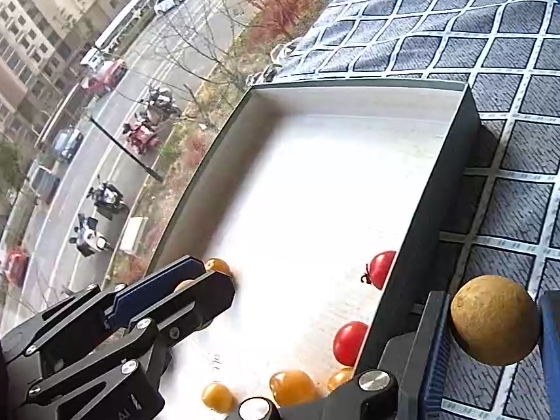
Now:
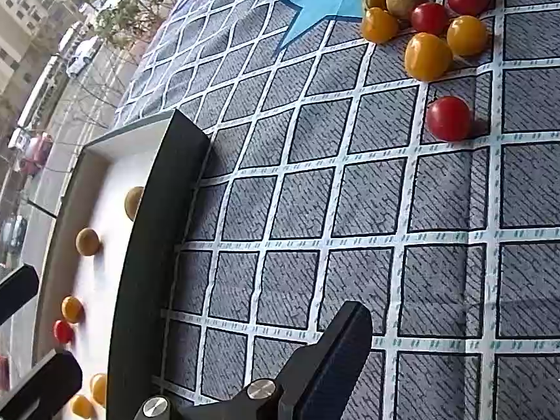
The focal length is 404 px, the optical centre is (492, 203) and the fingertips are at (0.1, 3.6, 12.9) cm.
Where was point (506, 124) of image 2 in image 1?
out of view
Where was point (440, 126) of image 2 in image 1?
out of view
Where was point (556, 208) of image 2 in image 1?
out of view
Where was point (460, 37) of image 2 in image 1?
out of view
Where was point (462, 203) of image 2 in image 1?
out of view
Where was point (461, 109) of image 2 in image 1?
out of view
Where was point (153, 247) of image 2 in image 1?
[430, 232]
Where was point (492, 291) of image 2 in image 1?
out of view
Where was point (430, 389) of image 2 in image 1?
out of view
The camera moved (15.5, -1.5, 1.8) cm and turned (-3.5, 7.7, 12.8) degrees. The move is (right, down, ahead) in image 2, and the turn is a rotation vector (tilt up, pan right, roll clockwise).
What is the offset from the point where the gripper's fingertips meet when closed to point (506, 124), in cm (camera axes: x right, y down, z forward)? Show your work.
Match in image 1: out of view, so can't triangulate
Depth by eye ≈ 17.5 cm
Right of the camera = (x − centre x) × depth / focal length = (506 − 492) × 17.5 / 404 = 0.6 cm
Down from the camera = (y − centre y) × depth / focal length = (124 − 203) × 17.5 / 404 = -3.4 cm
From the fingertips = (right, down, depth) − fingertips = (0.6, -3.4, 17.5) − (0.1, 3.6, 12.9) = (0.5, -7.0, 4.6) cm
Is that point where the fingertips would close? no
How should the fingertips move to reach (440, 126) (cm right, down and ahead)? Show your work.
Match in image 1: out of view, so can't triangulate
Depth by eye ≈ 17.0 cm
Right of the camera = (x − centre x) × depth / focal length = (440 − 492) × 17.0 / 404 = -2.2 cm
Down from the camera = (y − centre y) × depth / focal length = (126 − 203) × 17.0 / 404 = -3.2 cm
From the fingertips = (right, down, depth) − fingertips = (-2.2, -3.2, 17.0) − (0.1, 3.6, 12.9) = (-2.3, -6.8, 4.1) cm
Is that point where the fingertips would close? no
